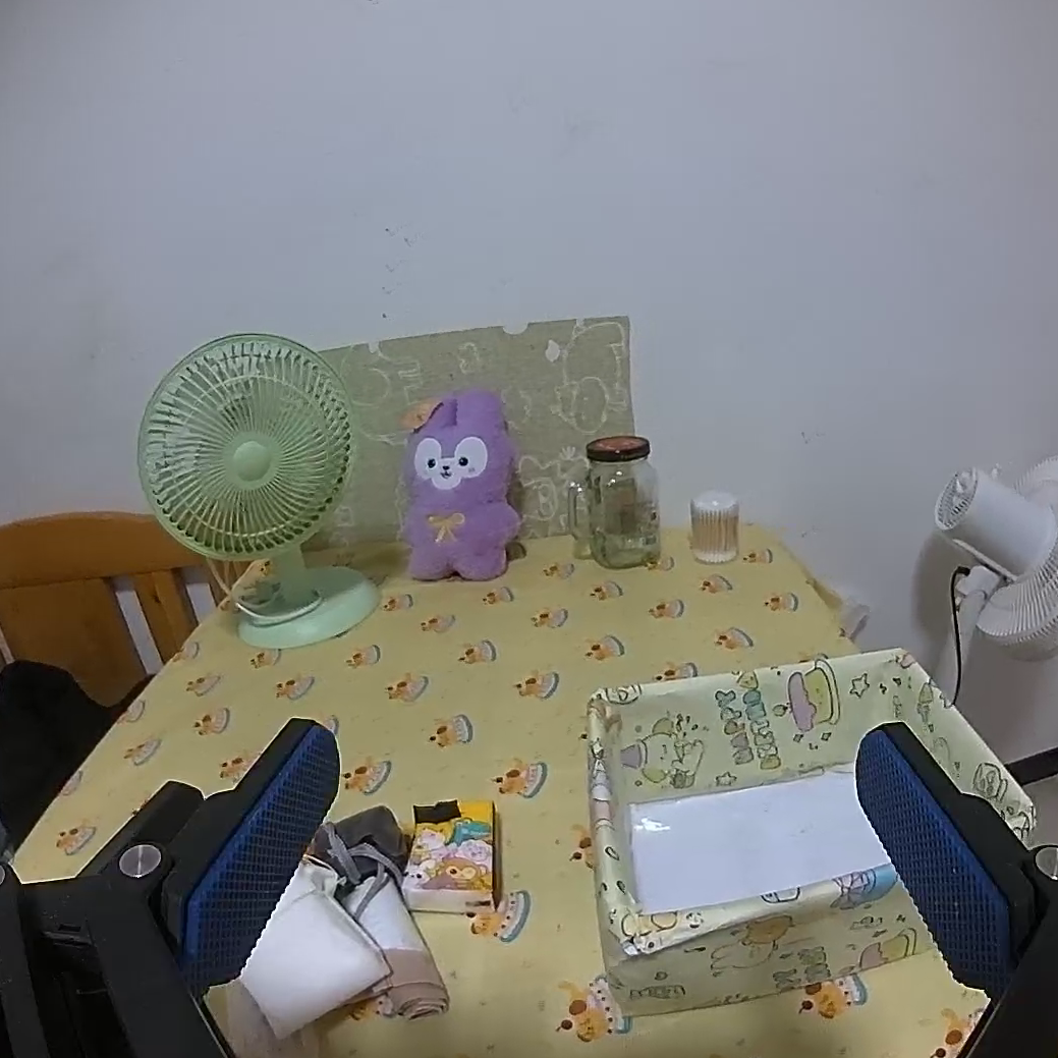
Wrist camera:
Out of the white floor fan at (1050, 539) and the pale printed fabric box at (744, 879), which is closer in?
pale printed fabric box
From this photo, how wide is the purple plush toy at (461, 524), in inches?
4.7
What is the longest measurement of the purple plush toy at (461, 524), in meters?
0.224
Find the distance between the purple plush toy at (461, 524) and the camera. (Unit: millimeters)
698
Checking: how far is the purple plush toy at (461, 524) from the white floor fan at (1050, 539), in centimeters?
73.4
